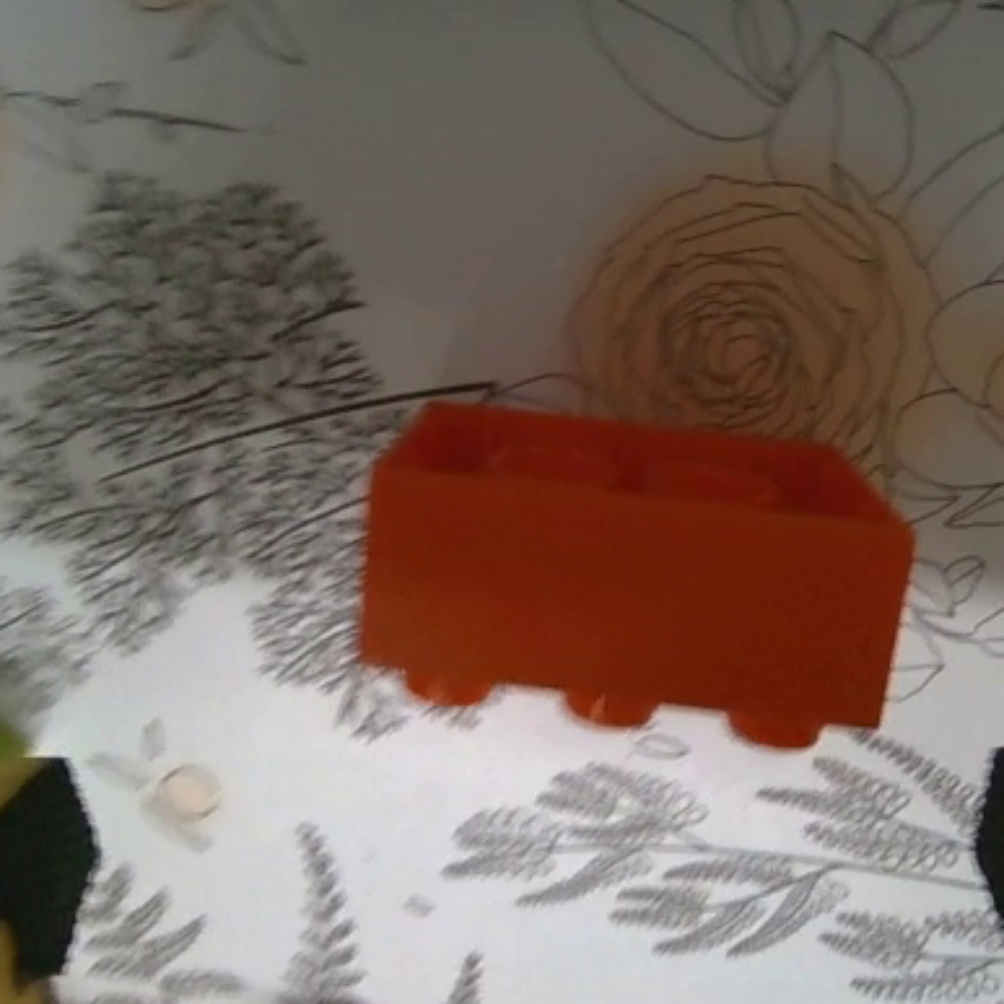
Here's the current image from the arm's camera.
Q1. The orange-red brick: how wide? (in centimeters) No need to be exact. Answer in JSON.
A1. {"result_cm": 5}

